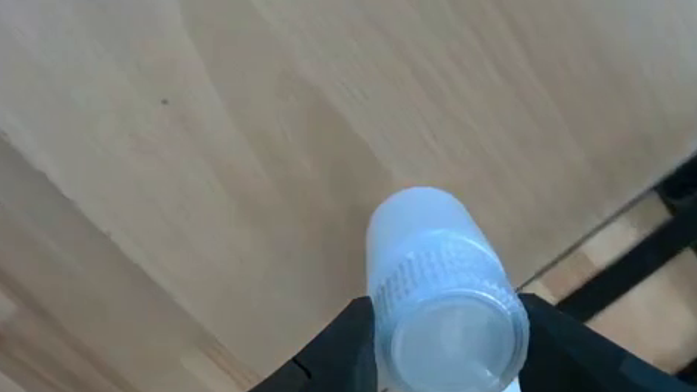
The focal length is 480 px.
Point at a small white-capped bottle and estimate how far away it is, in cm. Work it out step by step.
Pixel: (445, 330)
Edges: (374, 307), (513, 290)
Span in the image = √((513 − 374)² + (307 − 290)²) = 140 px
True span ≈ 2.9 cm
Depth = focal length × true span ÷ span in the image = 480 × 2.9 ÷ 140 = 9.9 cm
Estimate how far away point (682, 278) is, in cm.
34.6
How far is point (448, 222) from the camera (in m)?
0.123
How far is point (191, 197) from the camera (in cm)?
14.8
